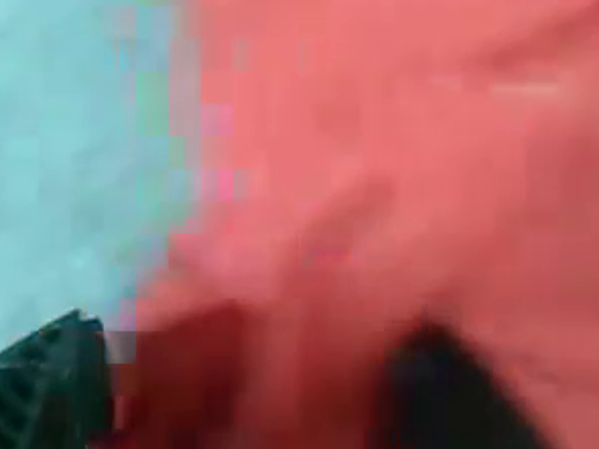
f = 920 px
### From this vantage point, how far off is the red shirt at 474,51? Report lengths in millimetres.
119 millimetres

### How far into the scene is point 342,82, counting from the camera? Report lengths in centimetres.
11.9 centimetres

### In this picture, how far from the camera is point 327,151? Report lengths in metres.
0.121 metres

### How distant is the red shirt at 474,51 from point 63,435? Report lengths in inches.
2.8 inches

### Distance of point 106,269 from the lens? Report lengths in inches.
5.0 inches

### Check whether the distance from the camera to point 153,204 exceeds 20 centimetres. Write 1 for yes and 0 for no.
0

